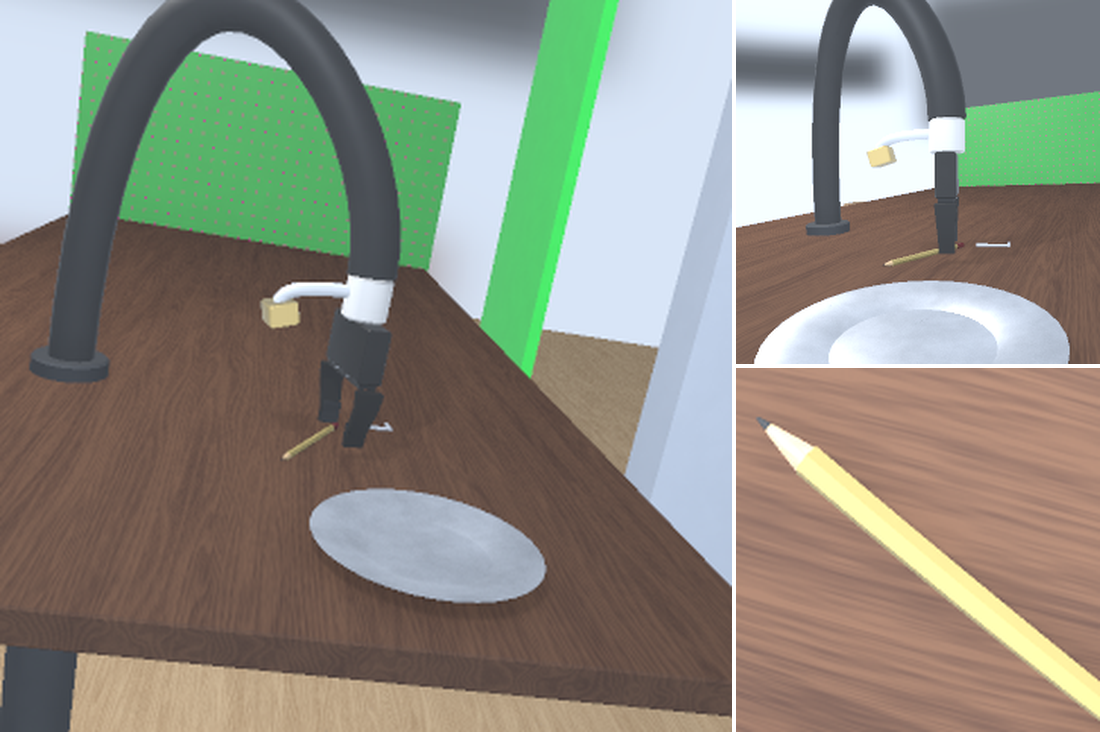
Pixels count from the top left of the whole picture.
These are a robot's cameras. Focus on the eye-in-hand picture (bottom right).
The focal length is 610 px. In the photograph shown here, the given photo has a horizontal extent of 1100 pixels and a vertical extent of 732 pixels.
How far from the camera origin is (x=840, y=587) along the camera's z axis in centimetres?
14.2

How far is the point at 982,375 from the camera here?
12.5 cm

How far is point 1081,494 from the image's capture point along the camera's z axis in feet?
0.42

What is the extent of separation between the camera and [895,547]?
13.0cm

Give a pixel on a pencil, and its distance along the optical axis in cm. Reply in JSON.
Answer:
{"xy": [969, 594], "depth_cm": 13.0}

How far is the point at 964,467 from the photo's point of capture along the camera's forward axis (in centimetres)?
13.0

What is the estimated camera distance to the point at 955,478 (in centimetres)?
13.1
